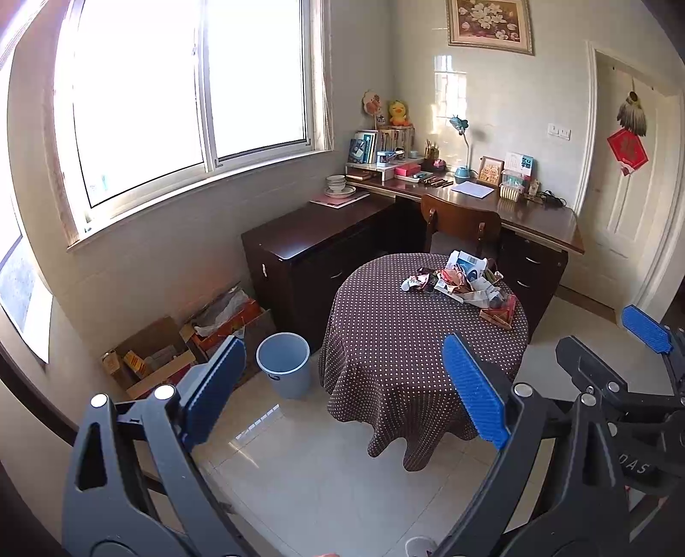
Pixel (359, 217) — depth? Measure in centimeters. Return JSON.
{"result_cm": 140.9}
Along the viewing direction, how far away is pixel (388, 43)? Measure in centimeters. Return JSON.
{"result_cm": 160.1}
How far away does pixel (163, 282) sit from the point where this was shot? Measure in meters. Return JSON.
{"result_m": 1.059}
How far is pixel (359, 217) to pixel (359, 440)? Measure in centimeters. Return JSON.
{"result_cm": 111.9}
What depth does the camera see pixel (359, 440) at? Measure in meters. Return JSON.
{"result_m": 0.992}
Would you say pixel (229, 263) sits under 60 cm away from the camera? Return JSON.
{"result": false}
